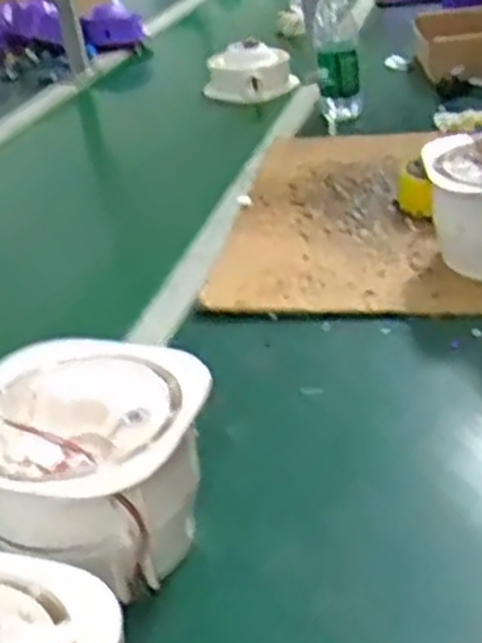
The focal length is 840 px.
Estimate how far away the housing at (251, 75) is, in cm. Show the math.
Opposite edges: (206, 83), (300, 83)
True size: about 16.6 cm
Size in the image = 300 - 206 = 94 px
Distance from the camera = focal length * true size / size in the image = 840 * 16.6 / 94 = 148.3 cm
